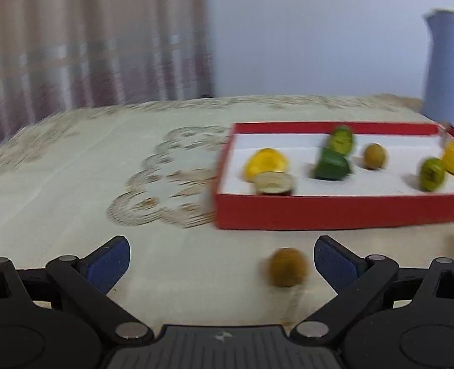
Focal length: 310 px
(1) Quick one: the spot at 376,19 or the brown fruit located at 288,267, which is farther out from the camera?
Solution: the spot at 376,19
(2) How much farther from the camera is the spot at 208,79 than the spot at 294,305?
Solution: about 1.232 metres
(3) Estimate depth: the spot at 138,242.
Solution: about 0.244 metres
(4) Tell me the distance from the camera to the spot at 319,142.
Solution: about 0.394 metres
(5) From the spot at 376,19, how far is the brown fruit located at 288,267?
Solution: about 1.243 metres
